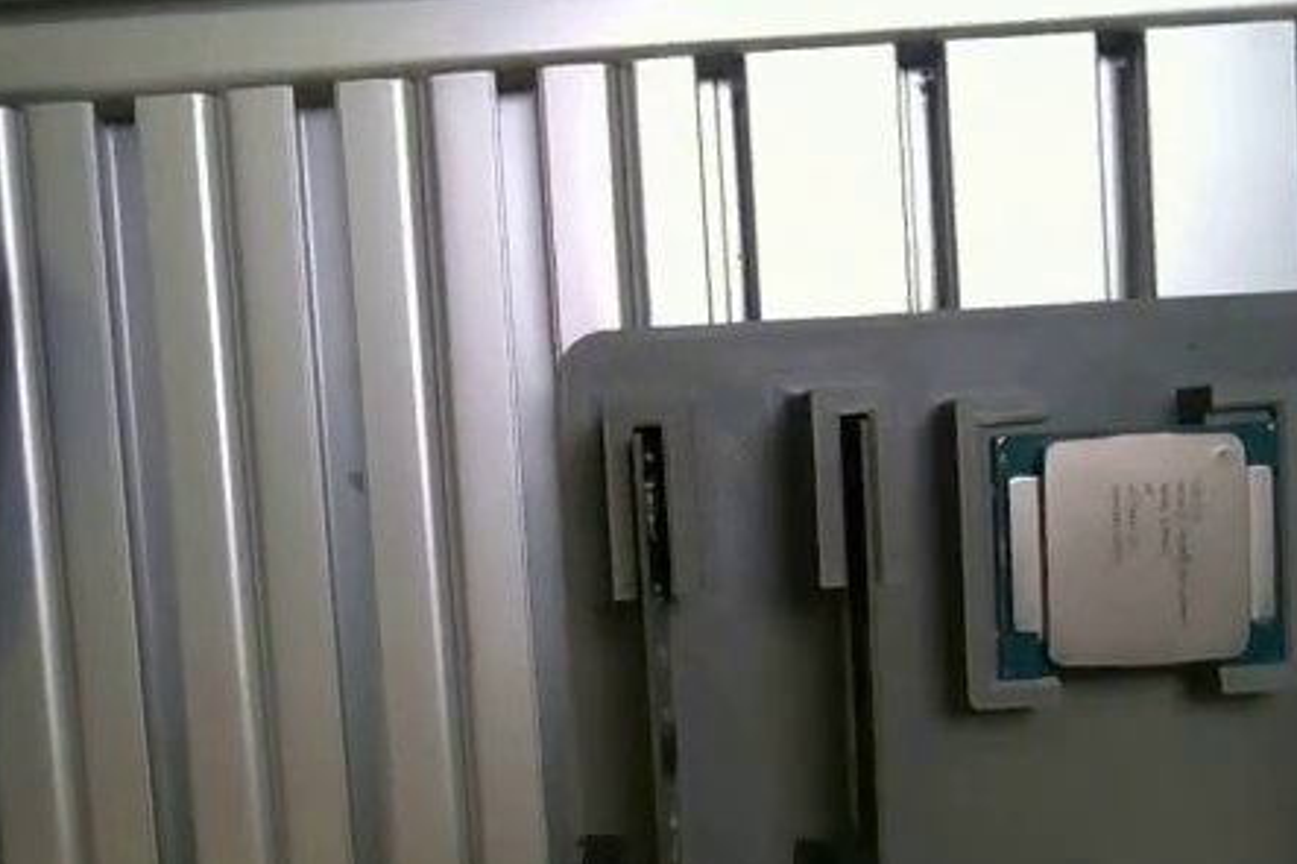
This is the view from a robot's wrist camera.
1. Compute the depth of the processor chip seen at [1143, 508] in camera coordinates. Tell me briefly.
Roughly 21.0 cm from the viewpoint.
2. For a 9 cm opening, is the processor chip seen at [1143, 508] narrow enough? Reply YES or NO.
YES
